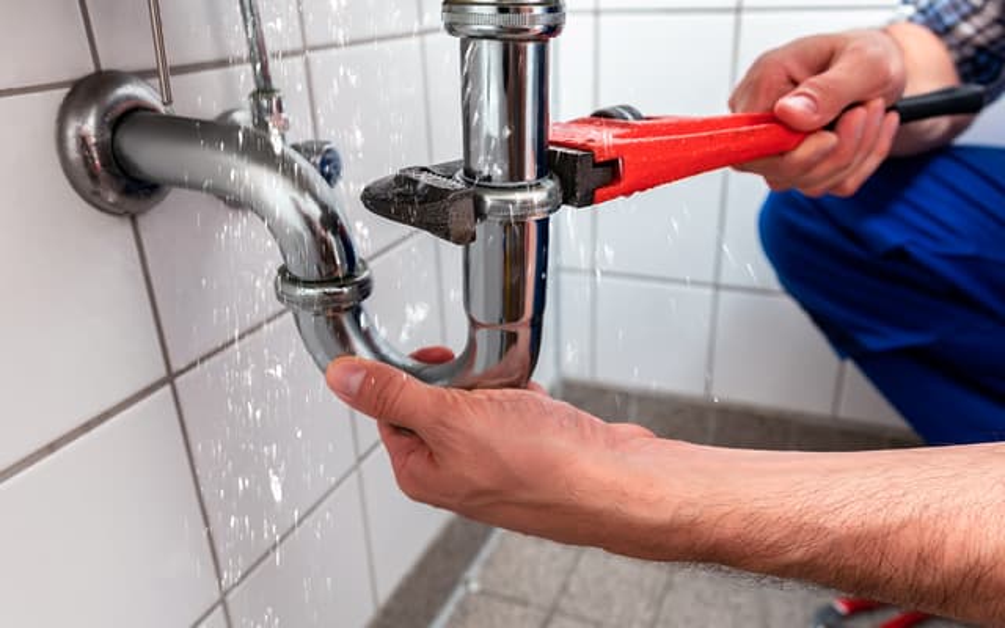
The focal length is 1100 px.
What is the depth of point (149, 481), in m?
0.564
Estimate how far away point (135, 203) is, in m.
0.521
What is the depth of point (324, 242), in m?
0.505
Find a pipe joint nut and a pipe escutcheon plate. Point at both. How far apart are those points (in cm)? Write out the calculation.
Pipe joint nut: pixel (324, 292), depth ≈ 51.4 cm
Pipe escutcheon plate: pixel (98, 143), depth ≈ 49.7 cm
Gap in the image plane ≈ 11.9 cm
Depth gap = 51.4 − 49.7 = 1.7 cm
Straight-line distance = √(gap in the image plane² + depth gap²) = √(11.9² + 1.7²) = 12.0 cm
